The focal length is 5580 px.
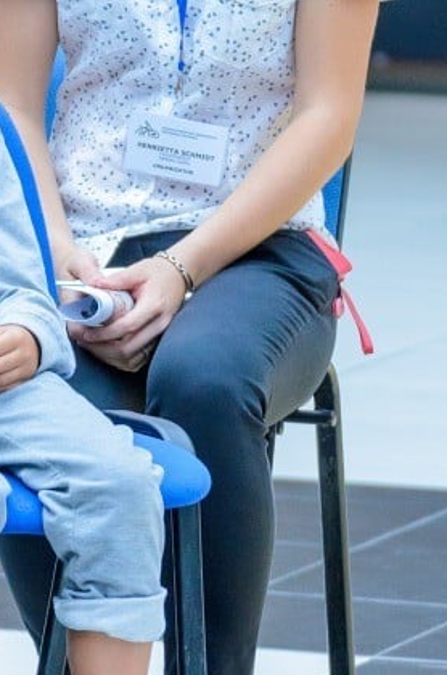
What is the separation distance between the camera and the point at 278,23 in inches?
206

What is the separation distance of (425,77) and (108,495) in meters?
13.2

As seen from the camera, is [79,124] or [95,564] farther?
[79,124]

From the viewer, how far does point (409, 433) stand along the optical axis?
8.48 metres

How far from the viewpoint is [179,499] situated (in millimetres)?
4478

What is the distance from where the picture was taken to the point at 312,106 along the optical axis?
17.1 feet

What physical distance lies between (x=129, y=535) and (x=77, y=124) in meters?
0.99

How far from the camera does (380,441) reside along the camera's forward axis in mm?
8373

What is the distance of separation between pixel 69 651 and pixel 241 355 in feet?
1.29

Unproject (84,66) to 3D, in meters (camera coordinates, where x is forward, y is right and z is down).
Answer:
(5.32, -0.13, -0.26)

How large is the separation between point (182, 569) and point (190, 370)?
0.99ft

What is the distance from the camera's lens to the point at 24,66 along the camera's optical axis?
5.36m

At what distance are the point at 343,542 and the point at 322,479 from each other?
0.06 meters

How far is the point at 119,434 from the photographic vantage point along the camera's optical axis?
178 inches

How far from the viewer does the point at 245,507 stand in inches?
190

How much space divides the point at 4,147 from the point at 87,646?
59 cm

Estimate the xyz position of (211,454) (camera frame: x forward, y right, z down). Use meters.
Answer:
(4.80, -0.01, 0.10)

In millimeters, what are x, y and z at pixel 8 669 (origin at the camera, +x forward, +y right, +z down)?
(6000, -230, 356)

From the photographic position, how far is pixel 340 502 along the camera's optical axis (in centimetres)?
536

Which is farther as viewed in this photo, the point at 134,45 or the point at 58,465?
the point at 134,45

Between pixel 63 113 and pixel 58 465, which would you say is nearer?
pixel 58 465
